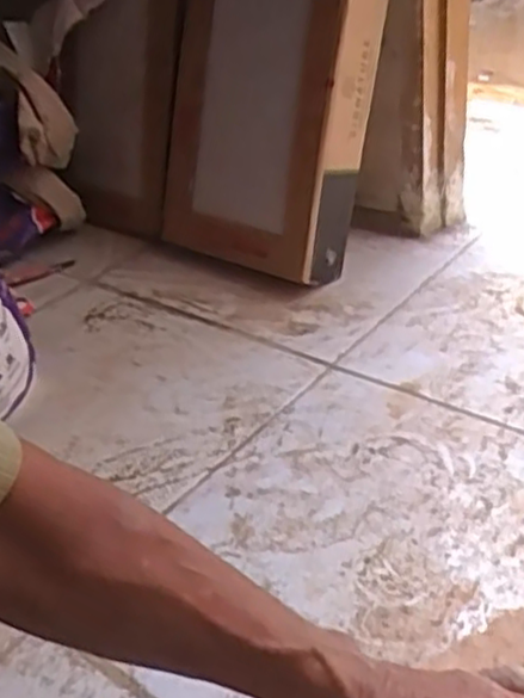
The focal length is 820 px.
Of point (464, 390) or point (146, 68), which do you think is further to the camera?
point (146, 68)

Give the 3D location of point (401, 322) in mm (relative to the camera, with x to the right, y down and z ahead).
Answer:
(166, -31, 969)

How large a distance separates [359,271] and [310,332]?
16.9cm

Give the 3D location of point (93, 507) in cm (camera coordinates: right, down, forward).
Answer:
(-8.2, 7.7, 40.2)

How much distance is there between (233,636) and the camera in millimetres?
407

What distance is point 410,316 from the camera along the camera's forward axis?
3.213 feet

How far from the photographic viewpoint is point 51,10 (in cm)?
119.9

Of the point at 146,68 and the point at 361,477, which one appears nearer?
the point at 361,477

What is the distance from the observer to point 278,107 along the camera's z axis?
3.416 ft

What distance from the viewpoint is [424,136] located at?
42.41 inches

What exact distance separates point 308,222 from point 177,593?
0.679 meters

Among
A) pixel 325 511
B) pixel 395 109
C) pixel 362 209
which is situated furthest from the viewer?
pixel 362 209

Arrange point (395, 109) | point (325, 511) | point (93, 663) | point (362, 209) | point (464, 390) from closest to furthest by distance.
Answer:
point (93, 663) → point (325, 511) → point (464, 390) → point (395, 109) → point (362, 209)

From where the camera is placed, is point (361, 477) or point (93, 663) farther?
point (361, 477)

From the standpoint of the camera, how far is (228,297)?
1057 mm

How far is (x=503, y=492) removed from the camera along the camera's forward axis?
0.723 metres

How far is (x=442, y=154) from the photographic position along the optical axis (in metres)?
1.117

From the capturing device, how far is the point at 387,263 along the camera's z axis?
3.624 ft

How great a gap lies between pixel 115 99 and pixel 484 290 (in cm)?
59.8

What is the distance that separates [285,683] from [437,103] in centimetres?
82.5

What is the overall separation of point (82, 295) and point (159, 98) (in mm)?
300

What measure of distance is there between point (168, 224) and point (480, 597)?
2.374ft

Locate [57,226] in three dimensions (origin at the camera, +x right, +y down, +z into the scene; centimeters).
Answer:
(-29.7, -17.9, 120.6)
